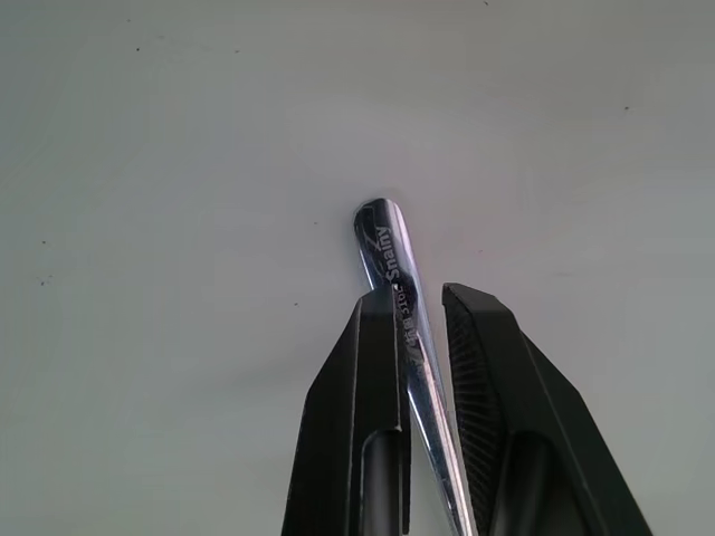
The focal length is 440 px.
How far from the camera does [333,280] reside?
11.3 cm

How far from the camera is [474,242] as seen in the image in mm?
116

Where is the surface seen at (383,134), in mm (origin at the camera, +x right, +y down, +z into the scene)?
(8, -33, 110)

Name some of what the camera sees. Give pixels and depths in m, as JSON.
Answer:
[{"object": "metal spoon", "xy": [385, 251], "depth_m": 0.114}]

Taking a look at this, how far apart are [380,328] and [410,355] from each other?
4.1cm

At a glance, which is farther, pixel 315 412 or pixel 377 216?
pixel 377 216

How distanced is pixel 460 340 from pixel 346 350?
0.075 ft

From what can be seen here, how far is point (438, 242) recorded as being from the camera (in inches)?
4.54

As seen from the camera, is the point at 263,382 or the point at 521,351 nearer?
the point at 521,351

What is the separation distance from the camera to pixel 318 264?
0.367 ft

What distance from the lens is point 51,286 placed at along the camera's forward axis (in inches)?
4.13

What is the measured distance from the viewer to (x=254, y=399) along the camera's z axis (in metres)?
0.109

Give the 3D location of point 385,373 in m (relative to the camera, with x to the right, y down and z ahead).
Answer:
(0.005, 0.016, 0.067)

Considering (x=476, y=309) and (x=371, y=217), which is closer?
(x=476, y=309)

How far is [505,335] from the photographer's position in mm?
72

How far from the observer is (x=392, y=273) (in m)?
0.115

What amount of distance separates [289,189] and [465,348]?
0.189 feet

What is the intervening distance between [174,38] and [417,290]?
3.34 inches
